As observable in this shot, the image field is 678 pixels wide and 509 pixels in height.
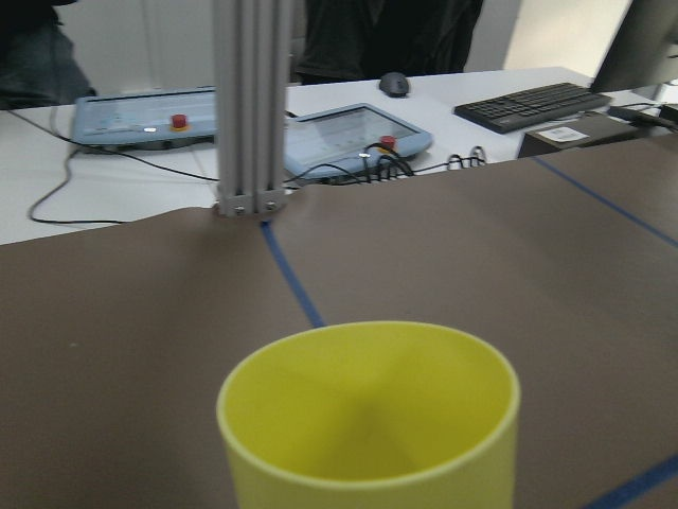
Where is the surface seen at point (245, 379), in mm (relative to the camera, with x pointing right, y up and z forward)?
(-26, -33, 134)

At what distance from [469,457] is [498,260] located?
1.287ft

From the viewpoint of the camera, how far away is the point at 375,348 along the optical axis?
156mm

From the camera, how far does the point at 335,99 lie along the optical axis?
1.07 m

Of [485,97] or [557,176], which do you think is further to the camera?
[485,97]

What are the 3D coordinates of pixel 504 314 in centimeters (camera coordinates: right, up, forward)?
(13.7, -4.8, 40.8)

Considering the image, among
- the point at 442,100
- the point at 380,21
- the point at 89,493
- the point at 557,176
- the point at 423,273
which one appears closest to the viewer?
the point at 89,493

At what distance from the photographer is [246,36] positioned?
0.41 meters

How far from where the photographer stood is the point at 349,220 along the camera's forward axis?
51.2 cm

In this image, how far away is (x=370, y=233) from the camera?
49.2 cm

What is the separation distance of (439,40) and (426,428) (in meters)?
1.28

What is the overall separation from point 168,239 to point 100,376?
165 millimetres

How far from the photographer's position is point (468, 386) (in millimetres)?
141

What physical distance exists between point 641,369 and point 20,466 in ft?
1.37

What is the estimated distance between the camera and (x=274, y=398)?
142 mm

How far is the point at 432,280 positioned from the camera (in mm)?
439

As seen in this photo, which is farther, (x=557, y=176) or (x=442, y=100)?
(x=442, y=100)

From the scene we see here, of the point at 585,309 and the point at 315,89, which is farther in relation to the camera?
the point at 315,89

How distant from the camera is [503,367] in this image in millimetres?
131

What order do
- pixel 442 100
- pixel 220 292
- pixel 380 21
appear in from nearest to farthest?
pixel 220 292, pixel 442 100, pixel 380 21

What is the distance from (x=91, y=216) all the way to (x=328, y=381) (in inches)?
23.09

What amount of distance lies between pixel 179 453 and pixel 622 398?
29.8cm

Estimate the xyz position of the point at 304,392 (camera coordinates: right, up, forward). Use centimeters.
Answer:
(-1.0, -4.1, 14.9)
